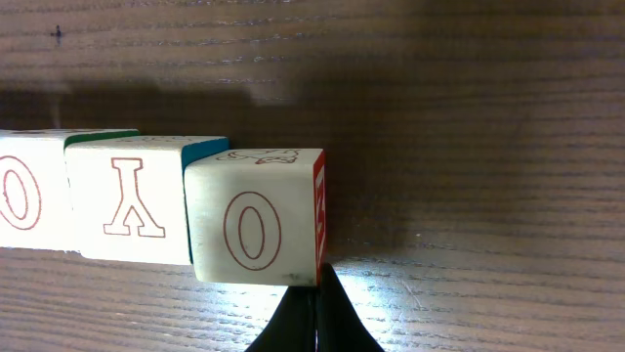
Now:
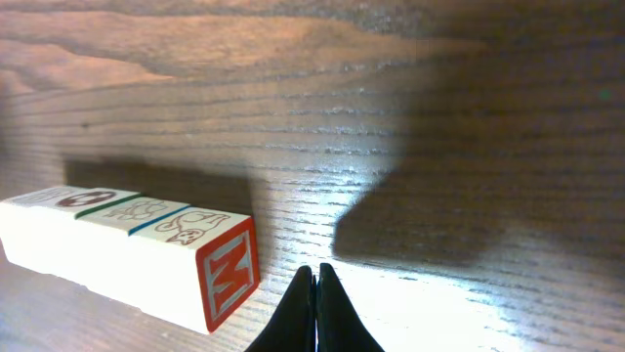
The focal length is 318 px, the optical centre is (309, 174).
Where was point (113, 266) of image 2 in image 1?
[163, 210]
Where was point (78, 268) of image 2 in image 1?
[82, 225]
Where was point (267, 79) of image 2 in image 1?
out of view
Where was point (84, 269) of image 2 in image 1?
[95, 225]
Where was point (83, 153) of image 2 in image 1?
[47, 77]
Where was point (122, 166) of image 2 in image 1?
[125, 94]
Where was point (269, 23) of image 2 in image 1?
out of view
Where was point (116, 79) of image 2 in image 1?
out of view
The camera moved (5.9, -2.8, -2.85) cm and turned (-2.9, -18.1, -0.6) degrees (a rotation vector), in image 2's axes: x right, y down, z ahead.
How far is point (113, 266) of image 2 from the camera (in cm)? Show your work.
In image 1: (163, 210)
Lens distortion: small
Corrected for the turn = (163, 210) rotated by (2.9, 18.1, 0.6) degrees = (273, 190)
Parallax in x = 273 - 113 = 160 px
Pixels from centre = 273 - 309 = -36 px
Depth = (focal length * move right - pixels from centre * move ahead) / parallax = (318 * 5.9 - (-36) * (-2.85)) / 160 = (1876.2 - 102.6) / 160 = 1773.6 / 160 = 11.1 cm
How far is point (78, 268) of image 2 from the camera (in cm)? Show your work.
In image 1: (82, 225)
Lens distortion: small
Corrected for the turn = (82, 225) rotated by (2.9, 18.1, 0.6) degrees = (210, 201)
Parallax in x = 210 - 78 = 132 px
Pixels from centre = 210 - 309 = -99 px
Depth = (focal length * move right - pixels from centre * move ahead) / parallax = (318 * 5.9 - (-99) * (-2.85)) / 132 = (1876.2 - 282.15) / 132 = 1594.05 / 132 = 12.1 cm
